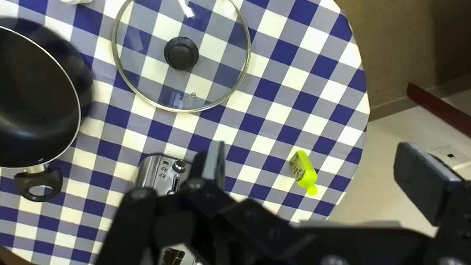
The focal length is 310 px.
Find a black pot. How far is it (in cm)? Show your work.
Position in the image: (35, 80)
Endpoints: (35, 22), (35, 201)
Size in pixels = 201 - 22 = 179 px
Actual size ≈ 31.0 cm
Distance from the camera = focal length * actual size / size in pixels = 310 * 31.0 / 179 = 53.7 cm
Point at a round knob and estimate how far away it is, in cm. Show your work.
Position in the image: (180, 52)
Endpoints: (164, 53), (198, 53)
Size in pixels = 198 - 164 = 34 px
Actual size ≈ 5.8 cm
Distance from the camera = focal length * actual size / size in pixels = 310 * 5.8 / 34 = 52.9 cm
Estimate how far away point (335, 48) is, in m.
0.593
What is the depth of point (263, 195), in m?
0.734
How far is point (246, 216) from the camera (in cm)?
9.0
